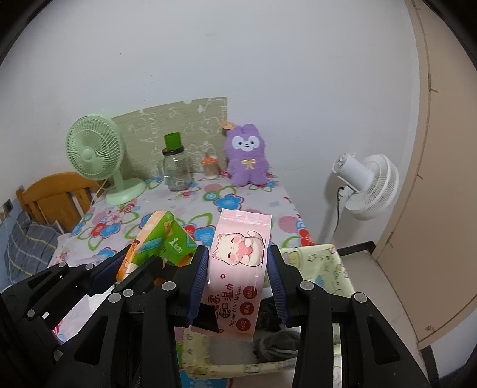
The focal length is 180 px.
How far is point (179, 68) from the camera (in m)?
0.479
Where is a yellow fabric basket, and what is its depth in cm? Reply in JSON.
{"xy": [324, 263], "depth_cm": 24.3}
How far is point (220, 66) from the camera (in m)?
0.494
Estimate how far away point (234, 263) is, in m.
0.114
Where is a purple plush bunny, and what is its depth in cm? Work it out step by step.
Location: (247, 158)
Endpoints: (225, 156), (265, 150)
Apparent size = √((265 − 225)² + (156 − 150)²) = 40 px
True size ≈ 13.2 cm
Depth = focal length × true size ÷ apparent size = 180 × 13.2 ÷ 40 = 59.4 cm
